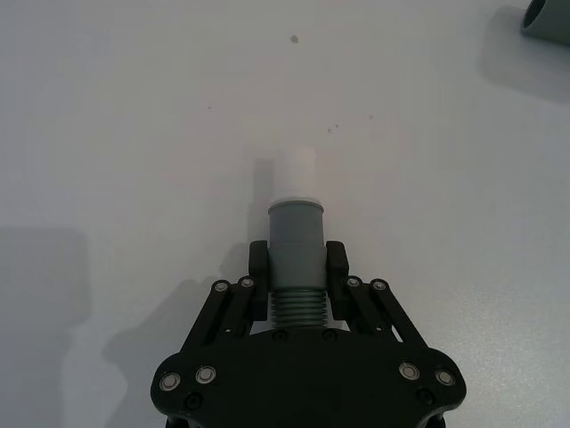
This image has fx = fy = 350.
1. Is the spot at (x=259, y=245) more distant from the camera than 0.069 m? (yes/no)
Yes.
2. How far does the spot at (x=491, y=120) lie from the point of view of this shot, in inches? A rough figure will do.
~8 in.
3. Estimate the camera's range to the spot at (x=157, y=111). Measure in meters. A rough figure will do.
~0.21 m.
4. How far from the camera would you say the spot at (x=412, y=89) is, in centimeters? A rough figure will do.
~22 cm.
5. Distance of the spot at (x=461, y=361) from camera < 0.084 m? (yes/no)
No.
